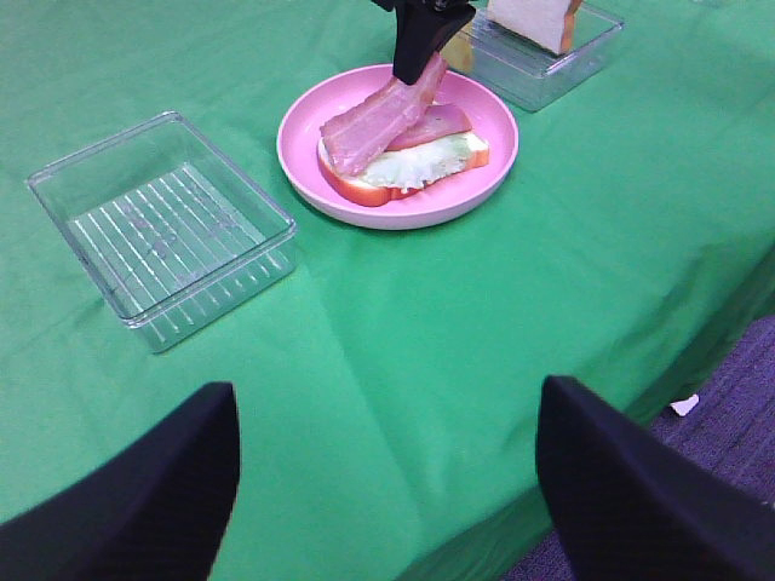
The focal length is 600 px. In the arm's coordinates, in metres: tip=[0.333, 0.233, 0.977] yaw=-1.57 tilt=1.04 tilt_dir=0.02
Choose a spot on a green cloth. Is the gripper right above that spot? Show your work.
Green cloth: at (389, 368)
Spot straight below the gripper: below the picture
Gap right in the picture ~ -0.001 m
Gap up in the picture ~ 0.147 m
Picture right, in the arm's axes = (cos(yaw), sin(yaw)) = (cos(-1.57), sin(-1.57)) = (0.001, -1.000)
Picture up, in the arm's axes = (-sin(yaw), cos(yaw)) = (1.000, 0.001)
Move = gap right * picture right + gap up * picture up = -0.001 * (0.001, -1.000) + 0.147 * (1.000, 0.001) = (0.147, 0.001) m
Target = tip + move = (0.333, 0.233) + (0.147, 0.001) = (0.480, 0.234) m
Distance to move = sqrt(0.147**2 + 0.001**2) = 0.147 m
Lined up (within 0.02 m)? 0.147 >= 0.02, so no
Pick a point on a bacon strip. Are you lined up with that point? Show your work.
Bacon strip: at (359, 133)
Spot straight below the gripper: below the picture
Gap right in the picture ~ -0.025 m
Gap up in the picture ~ 0.358 m
Picture right, in the arm's axes = (cos(yaw), sin(yaw)) = (cos(-1.57), sin(-1.57)) = (0.001, -1.000)
Picture up, in the arm's axes = (-sin(yaw), cos(yaw)) = (1.000, 0.001)
Move = gap right * picture right + gap up * picture up = -0.025 * (0.001, -1.000) + 0.358 * (1.000, 0.001) = (0.358, 0.025) m
Target = tip + move = (0.333, 0.233) + (0.358, 0.025) = (0.691, 0.258) m
Distance to move = sqrt(0.358**2 + 0.025**2) = 0.359 m
Lined up (within 0.02 m)? 0.359 >= 0.02, so no
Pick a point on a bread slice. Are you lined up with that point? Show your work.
Bread slice: at (396, 174)
Spot straight below the gripper: below the picture
Gap right in the picture ~ 0.007 m
Gap up in the picture ~ 0.317 m
Picture right, in the arm's axes = (cos(yaw), sin(yaw)) = (cos(-1.57), sin(-1.57)) = (0.001, -1.000)
Picture up, in the arm's axes = (-sin(yaw), cos(yaw)) = (1.000, 0.001)
Move = gap right * picture right + gap up * picture up = 0.007 * (0.001, -1.000) + 0.317 * (1.000, 0.001) = (0.317, -0.007) m
Target = tip + move = (0.333, 0.233) + (0.317, -0.007) = (0.650, 0.226) m
Distance to move = sqrt(0.317**2 + (-0.007)**2) = 0.317 m
Lined up (within 0.02 m)? 0.317 >= 0.02, so no
